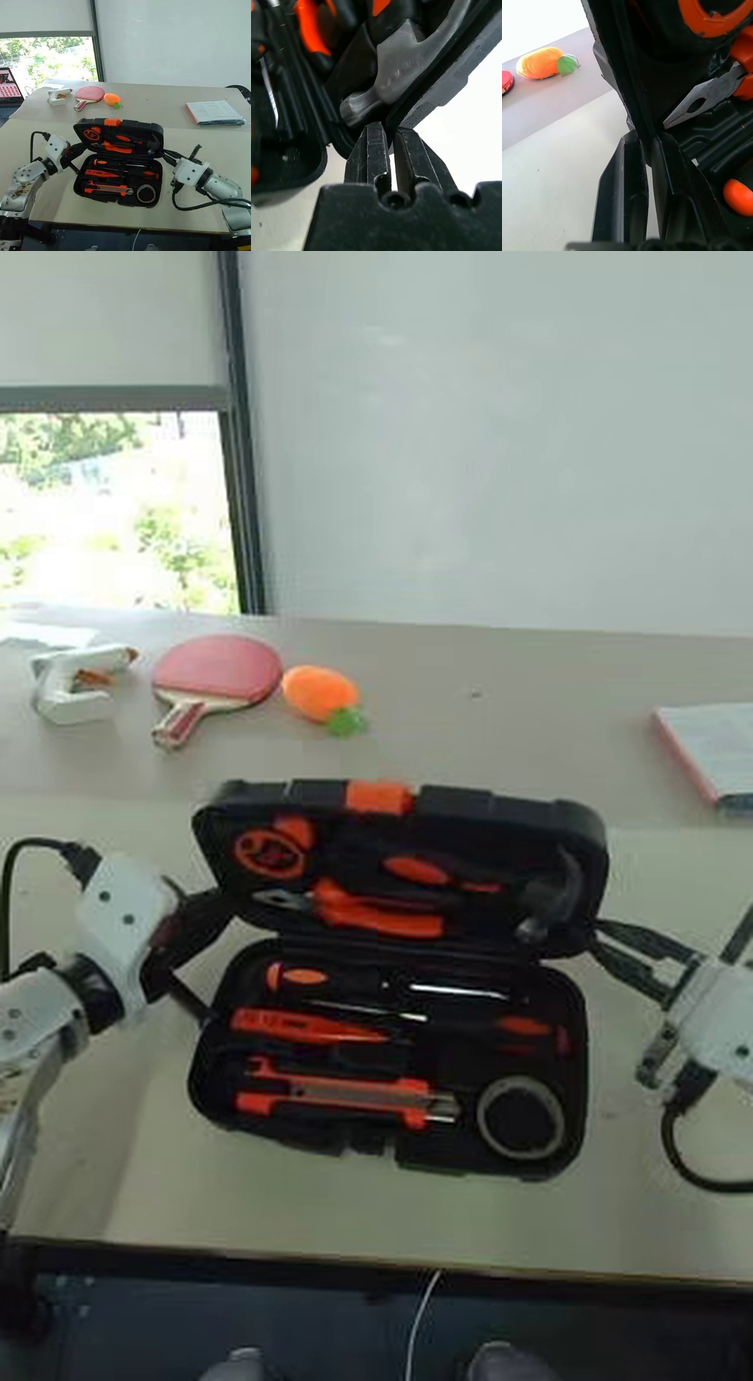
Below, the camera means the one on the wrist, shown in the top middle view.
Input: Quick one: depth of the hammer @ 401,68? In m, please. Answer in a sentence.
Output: Seen from the camera, the hammer @ 401,68 lies at a depth of 0.107m.
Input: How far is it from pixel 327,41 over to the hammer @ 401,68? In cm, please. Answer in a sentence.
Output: The actual distance between pixel 327,41 and the hammer @ 401,68 is close to 9.3cm.
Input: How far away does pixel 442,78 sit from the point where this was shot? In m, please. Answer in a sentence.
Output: The estimated depth of pixel 442,78 from the camera is 0.093m.
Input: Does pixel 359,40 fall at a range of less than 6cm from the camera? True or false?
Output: False
